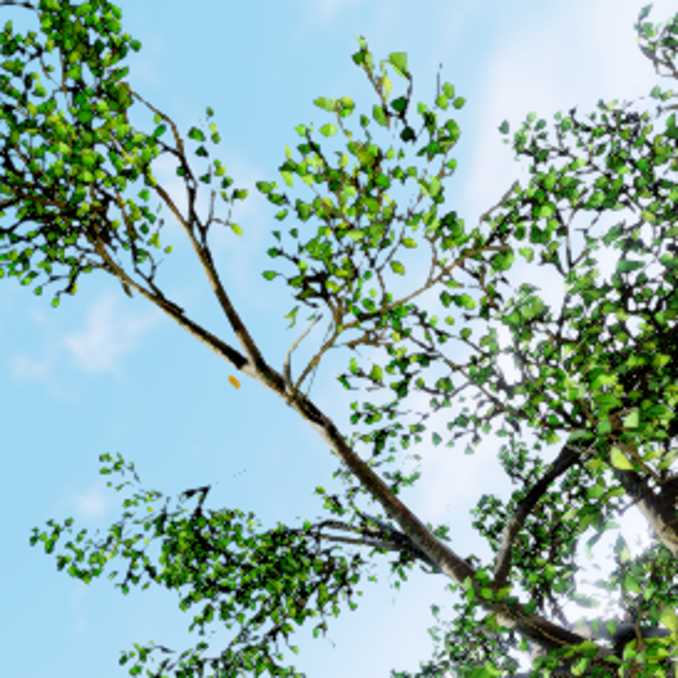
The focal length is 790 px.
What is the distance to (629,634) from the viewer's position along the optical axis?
922cm

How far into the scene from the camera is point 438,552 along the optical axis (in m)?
8.62

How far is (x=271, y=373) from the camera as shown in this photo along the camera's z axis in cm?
825

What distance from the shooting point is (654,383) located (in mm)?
6679

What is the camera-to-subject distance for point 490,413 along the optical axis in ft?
28.9

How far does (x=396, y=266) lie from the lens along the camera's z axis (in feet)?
23.2
